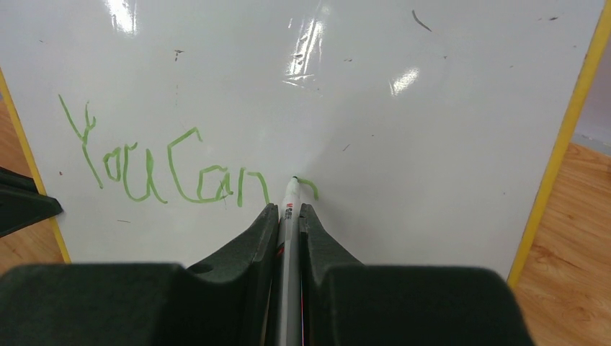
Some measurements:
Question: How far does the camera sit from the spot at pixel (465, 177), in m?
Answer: 0.171 m.

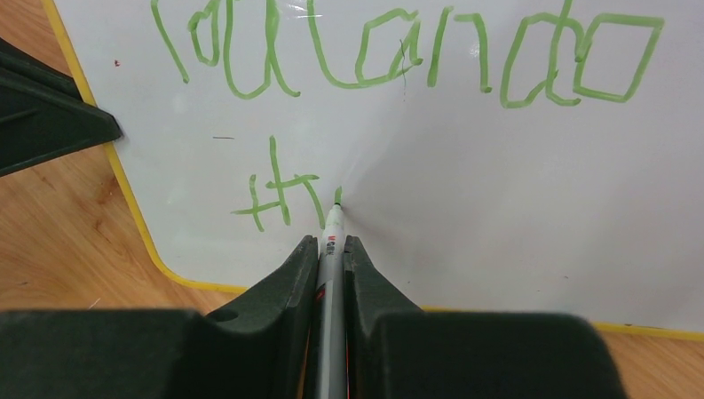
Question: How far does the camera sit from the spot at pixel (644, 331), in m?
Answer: 0.204 m.

